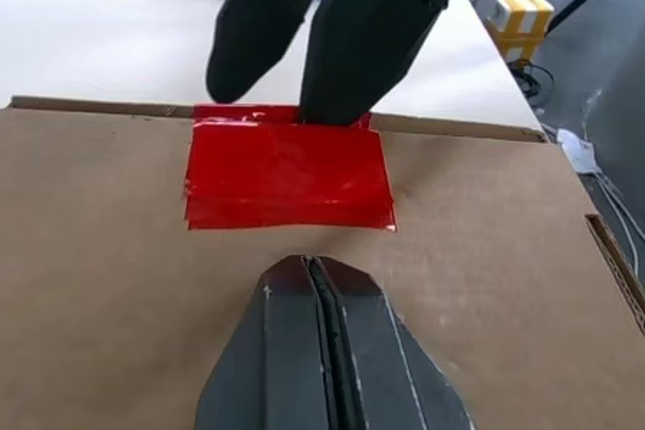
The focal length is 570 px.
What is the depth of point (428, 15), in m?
0.13
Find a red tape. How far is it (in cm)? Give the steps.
Position in the image: (263, 170)
Opposite edges: (188, 166), (384, 168)
Size in the image = sqrt((384 - 188)^2 + (168 - 166)^2) = 196 px
Actual size: about 4.4 cm
Depth = focal length * actual size / size in the image = 570 * 4.4 / 196 = 12.8 cm
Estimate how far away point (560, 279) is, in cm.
11.2
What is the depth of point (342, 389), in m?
0.06
